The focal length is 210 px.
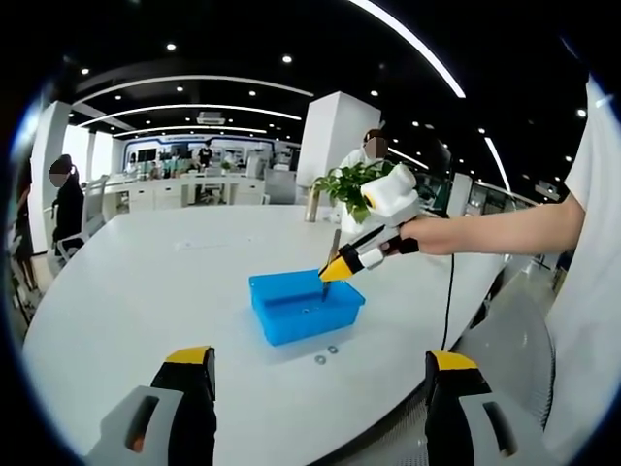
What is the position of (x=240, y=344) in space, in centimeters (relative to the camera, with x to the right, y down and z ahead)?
(-12.0, 13.2, 25.9)

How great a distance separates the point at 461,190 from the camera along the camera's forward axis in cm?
484.1

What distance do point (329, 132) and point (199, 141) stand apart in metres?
3.480

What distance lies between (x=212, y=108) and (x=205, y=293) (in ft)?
16.975

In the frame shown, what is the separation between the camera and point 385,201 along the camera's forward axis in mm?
261

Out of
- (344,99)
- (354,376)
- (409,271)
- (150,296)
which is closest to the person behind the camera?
(354,376)

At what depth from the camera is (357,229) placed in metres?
0.874

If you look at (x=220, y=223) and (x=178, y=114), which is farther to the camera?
(x=178, y=114)

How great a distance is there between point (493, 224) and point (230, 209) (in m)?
1.072

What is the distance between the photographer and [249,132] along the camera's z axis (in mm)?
4414

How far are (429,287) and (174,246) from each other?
751 millimetres

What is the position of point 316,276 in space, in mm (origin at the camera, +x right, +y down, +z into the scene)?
(-13, 46, 400)

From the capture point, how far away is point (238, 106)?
342.9cm

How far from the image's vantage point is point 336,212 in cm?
96.4

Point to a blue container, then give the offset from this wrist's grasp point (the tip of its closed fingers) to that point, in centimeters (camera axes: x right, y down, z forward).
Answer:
[304, 306], offset (-3.8, 4.0, 25.2)

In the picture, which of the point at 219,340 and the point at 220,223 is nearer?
the point at 219,340

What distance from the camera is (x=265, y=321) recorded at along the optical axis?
0.263 metres

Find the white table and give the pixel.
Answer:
(146, 291)

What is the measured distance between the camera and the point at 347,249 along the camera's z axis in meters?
0.310
